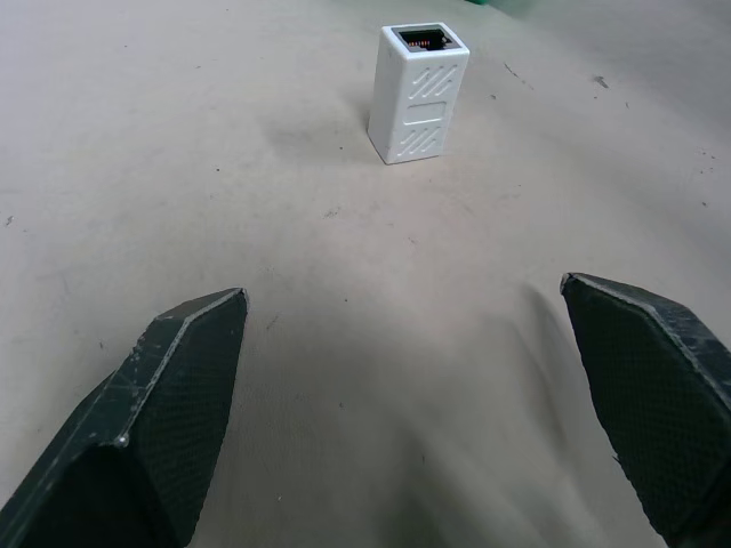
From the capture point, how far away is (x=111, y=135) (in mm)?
139

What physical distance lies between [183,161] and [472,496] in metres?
0.118

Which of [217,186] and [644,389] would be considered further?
[217,186]

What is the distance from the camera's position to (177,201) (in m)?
0.126

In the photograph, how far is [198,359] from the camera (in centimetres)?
7.3

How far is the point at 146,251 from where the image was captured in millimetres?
115

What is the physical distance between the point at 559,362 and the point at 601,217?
0.182ft

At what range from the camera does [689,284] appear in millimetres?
120

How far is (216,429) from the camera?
0.076 m

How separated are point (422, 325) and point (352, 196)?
0.047 m

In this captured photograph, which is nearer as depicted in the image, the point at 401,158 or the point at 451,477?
the point at 451,477

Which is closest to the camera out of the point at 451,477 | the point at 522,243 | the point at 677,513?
the point at 677,513

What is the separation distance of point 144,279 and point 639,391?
10.7 cm

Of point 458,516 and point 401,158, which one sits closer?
point 458,516

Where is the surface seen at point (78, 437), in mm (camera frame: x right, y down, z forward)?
(-36, 21, 56)

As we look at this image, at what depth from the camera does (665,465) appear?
0.216 feet

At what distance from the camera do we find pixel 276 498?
0.274 ft

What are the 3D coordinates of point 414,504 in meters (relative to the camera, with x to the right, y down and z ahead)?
(0.009, 0.043, 0.085)

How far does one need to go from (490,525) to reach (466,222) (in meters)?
0.078

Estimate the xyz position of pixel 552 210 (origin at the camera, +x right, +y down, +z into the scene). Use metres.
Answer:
(0.056, -0.020, 0.136)

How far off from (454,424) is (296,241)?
6.1 cm

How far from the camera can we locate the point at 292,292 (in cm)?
11.1

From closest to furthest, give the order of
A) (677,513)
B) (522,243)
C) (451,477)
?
(677,513)
(451,477)
(522,243)
